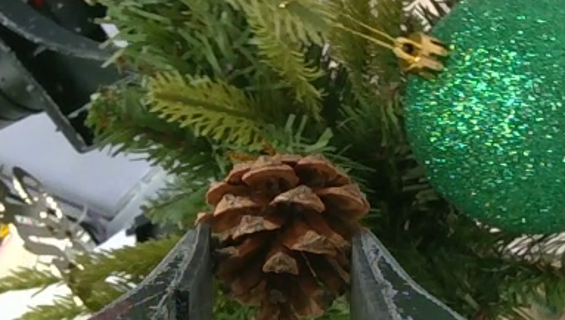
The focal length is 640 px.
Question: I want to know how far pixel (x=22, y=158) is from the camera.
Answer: 879 mm.

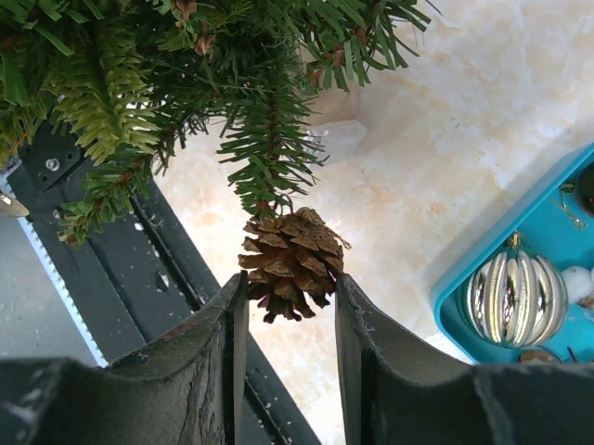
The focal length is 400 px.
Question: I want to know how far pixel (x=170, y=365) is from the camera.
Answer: 69 mm.

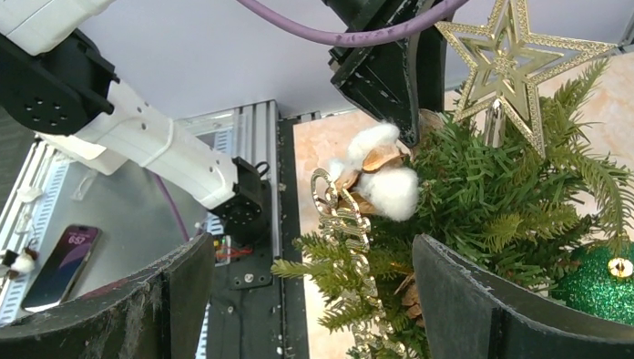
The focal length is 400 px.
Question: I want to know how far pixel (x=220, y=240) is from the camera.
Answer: 669 mm.

